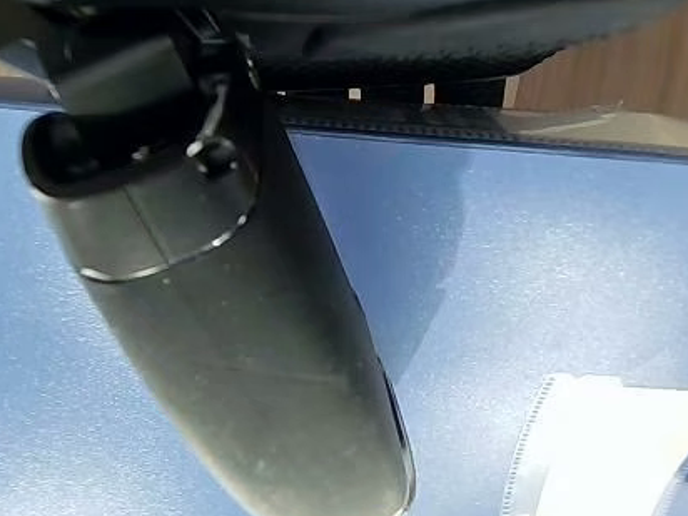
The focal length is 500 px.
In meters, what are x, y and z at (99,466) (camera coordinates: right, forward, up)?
(-0.062, 0.129, -0.053)

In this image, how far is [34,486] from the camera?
0.130 metres

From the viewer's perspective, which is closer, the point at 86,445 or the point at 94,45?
the point at 94,45

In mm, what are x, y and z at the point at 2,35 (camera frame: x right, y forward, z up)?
(-41, 57, 27)

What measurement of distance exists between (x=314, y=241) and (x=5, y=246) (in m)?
0.071

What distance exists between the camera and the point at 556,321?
132mm

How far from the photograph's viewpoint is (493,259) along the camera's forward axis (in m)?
0.121

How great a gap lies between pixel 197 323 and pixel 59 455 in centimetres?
8.9

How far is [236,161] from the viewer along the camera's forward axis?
0.059m

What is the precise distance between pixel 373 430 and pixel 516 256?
0.200 feet

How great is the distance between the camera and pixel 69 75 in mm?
56

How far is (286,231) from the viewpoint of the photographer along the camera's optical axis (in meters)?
0.066

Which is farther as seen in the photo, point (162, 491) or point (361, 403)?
point (162, 491)

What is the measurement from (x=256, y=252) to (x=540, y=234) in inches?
3.18

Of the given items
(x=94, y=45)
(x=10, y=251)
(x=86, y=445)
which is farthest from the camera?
(x=86, y=445)

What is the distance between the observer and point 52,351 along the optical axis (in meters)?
0.113

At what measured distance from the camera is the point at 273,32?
0.199ft

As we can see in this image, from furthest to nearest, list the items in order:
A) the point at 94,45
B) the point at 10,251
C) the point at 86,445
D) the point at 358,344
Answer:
the point at 86,445 > the point at 10,251 > the point at 358,344 > the point at 94,45

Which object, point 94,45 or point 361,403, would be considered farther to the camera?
point 361,403

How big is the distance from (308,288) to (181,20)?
0.121ft

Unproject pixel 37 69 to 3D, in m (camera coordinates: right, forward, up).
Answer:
(-0.038, 0.060, 0.023)

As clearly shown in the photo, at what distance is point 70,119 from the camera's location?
59 millimetres
